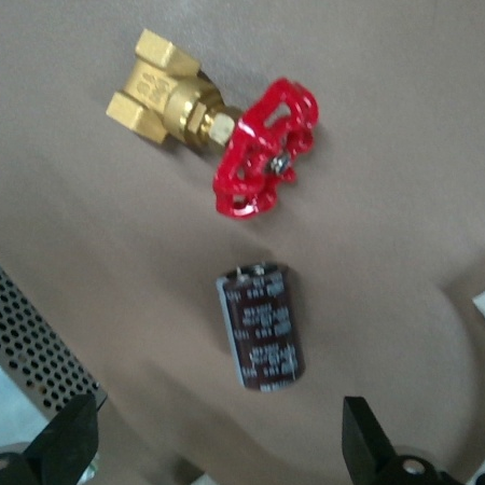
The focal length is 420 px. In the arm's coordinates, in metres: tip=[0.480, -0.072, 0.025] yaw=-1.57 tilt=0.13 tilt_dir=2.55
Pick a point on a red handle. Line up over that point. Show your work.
Red handle: at (267, 140)
Spot straight below the gripper: (229, 377)
Offset right in the picture ~ 0.020 m
Offset up in the picture ~ 0.104 m
Picture right, in the arm's axes = (cos(yaw), sin(yaw)) = (cos(-1.57), sin(-1.57)) = (0.001, -1.000)
Picture up, in the arm's axes = (-sin(yaw), cos(yaw)) = (1.000, 0.001)
Move = offset right * picture right + offset up * picture up = 0.020 * (0.001, -1.000) + 0.104 * (1.000, 0.001) = (0.104, -0.020) m
Goal = tip + move = (0.480, -0.072) + (0.104, -0.020) = (0.584, -0.092) m
Length of the move = sqrt(0.104**2 + (-0.020)**2) = 0.106 m
Lined up before the move (within 0.02 m)? 0.106 >= 0.02, so no
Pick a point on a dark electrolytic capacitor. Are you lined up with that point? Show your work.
Dark electrolytic capacitor: at (253, 291)
Spot straight below the gripper: (229, 377)
Offset right in the picture ~ 0.013 m
Offset up in the picture ~ 0.050 m
Picture right, in the arm's axes = (cos(yaw), sin(yaw)) = (cos(-1.57), sin(-1.57)) = (0.001, -1.000)
Picture up, in the arm's axes = (-sin(yaw), cos(yaw)) = (1.000, 0.001)
Move = offset right * picture right + offset up * picture up = 0.013 * (0.001, -1.000) + 0.050 * (1.000, 0.001) = (0.050, -0.013) m
Goal = tip + move = (0.480, -0.072) + (0.050, -0.013) = (0.530, -0.085) m
Length of the move = sqrt(0.050**2 + (-0.013)**2) = 0.052 m
Lined up (within 0.02 m)? 0.052 >= 0.02, so no
